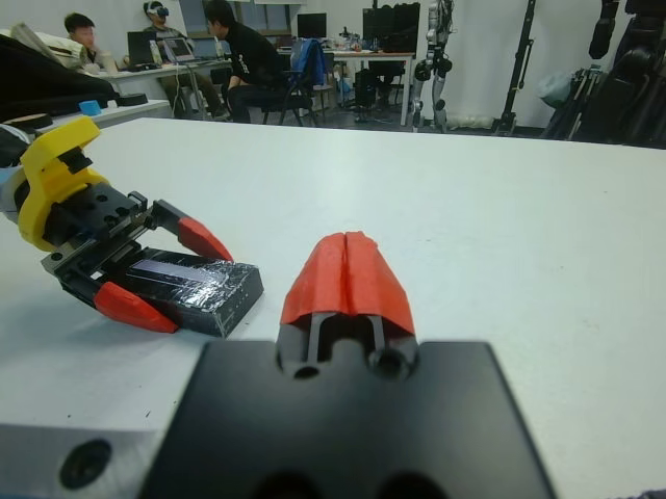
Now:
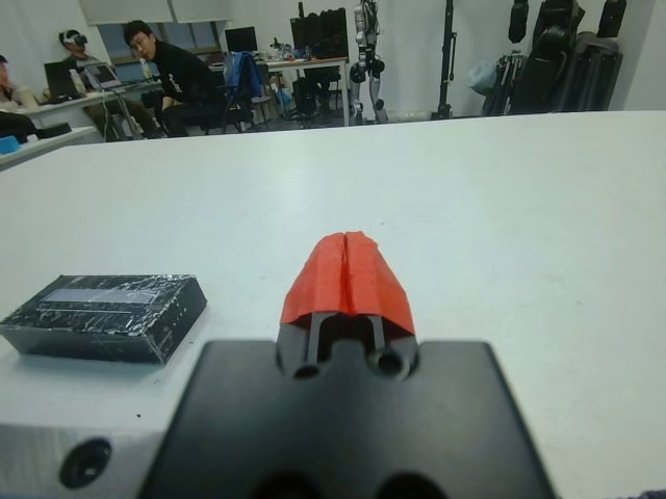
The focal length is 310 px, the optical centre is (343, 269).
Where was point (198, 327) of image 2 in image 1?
[254, 312]
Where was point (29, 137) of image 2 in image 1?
[109, 103]
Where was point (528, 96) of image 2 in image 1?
[600, 116]
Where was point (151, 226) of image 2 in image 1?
[218, 210]
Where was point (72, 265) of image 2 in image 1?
[150, 238]
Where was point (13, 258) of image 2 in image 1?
hidden
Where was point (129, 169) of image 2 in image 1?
[200, 151]
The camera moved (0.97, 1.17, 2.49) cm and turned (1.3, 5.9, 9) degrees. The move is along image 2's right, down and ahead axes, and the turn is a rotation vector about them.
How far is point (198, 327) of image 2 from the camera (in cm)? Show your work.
In image 1: (254, 312)
Lens distortion: small
With the camera's turn undone = (254, 312) rotated by (-1.3, -5.9, -9) degrees = (227, 337)
Disparity in x = 227 - 198 = 29 px
Pixels from centre = 227 - 343 = -116 px
Depth = (focal length * move right - pixels from centre * move ahead) / disparity = (310 * 0.97 - (-116) * 2.49) / 29 = (300.7 - (-288.84)) / 29 = 589.54 / 29 = 20.3 cm
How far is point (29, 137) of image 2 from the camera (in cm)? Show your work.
In image 1: (109, 103)
Lens distortion: too large to triangulate
Estimated depth ~ 102.9 cm
